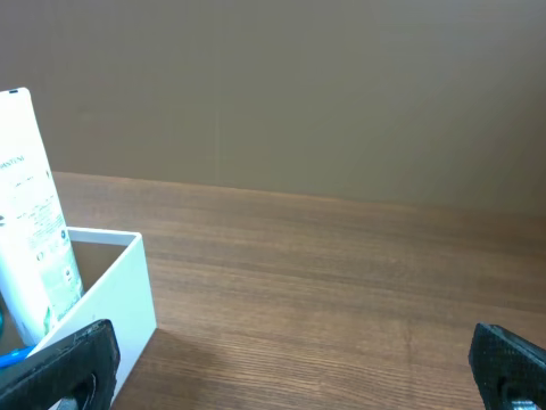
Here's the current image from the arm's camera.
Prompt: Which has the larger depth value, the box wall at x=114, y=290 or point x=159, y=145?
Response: point x=159, y=145

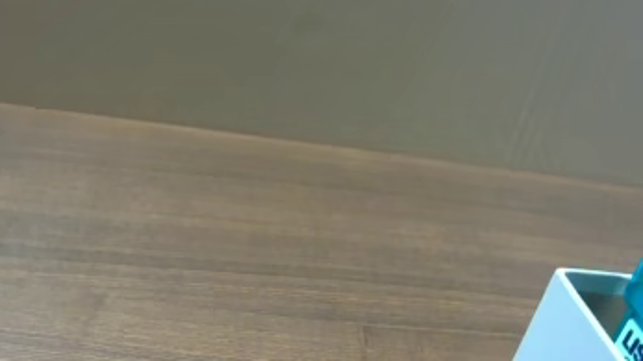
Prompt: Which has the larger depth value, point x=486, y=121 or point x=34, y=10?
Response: point x=486, y=121

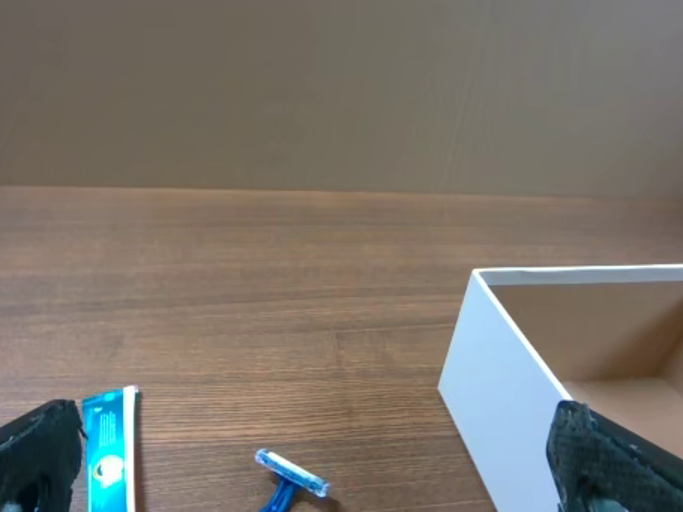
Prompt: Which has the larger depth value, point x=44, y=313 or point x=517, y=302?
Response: point x=44, y=313

